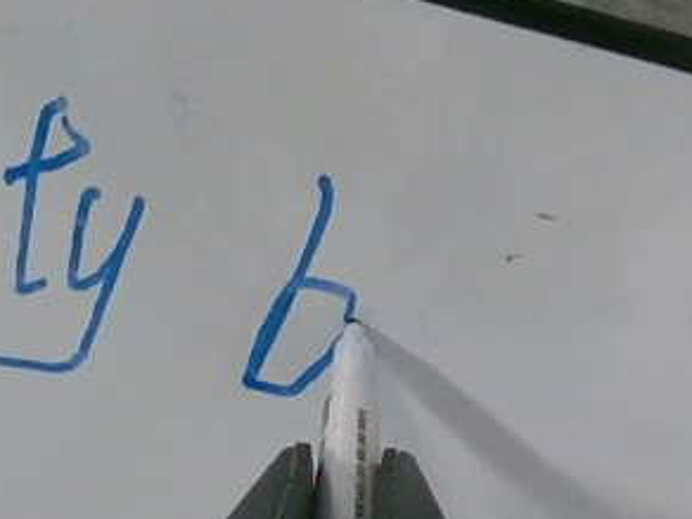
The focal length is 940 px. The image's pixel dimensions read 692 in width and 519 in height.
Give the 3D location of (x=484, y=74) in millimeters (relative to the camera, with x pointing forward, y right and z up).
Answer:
(182, 27, 35)

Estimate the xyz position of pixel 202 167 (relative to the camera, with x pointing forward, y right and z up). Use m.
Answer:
(0.199, -0.030, 0.019)

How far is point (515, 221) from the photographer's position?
0.19 meters

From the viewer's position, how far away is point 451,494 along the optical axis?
0.20m

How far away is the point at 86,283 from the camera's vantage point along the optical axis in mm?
213

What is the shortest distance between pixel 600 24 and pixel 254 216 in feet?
0.26

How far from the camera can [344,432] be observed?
144 millimetres

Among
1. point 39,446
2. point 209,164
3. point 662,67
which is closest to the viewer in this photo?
point 662,67

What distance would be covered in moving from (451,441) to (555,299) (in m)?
0.04

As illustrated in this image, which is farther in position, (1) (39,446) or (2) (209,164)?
(1) (39,446)

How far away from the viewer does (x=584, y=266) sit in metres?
0.19

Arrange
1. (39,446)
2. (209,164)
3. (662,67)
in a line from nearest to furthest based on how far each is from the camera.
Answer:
(662,67) < (209,164) < (39,446)

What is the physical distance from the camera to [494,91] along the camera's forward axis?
0.599 feet

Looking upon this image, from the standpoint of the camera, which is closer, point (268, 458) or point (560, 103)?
point (560, 103)

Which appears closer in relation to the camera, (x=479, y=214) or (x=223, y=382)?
(x=479, y=214)

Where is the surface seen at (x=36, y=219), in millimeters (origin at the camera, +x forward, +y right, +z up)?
(211, -68, 8)

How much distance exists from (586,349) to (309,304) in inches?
2.33

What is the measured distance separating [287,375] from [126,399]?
4.0cm

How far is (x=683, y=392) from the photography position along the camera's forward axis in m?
0.19

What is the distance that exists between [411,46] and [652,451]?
0.10 meters

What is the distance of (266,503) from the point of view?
12.1 centimetres

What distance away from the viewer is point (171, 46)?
7.65 inches

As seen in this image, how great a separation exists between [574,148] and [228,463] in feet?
0.34
